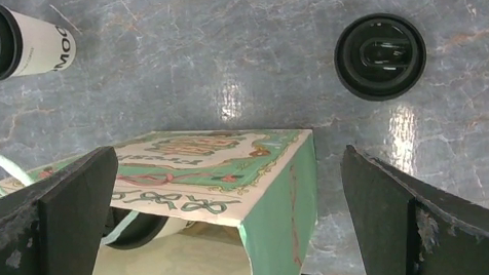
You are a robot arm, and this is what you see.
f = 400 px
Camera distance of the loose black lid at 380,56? around 15.6 inches
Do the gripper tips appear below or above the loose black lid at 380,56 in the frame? below
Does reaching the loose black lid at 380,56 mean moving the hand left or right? right
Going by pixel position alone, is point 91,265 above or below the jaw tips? below
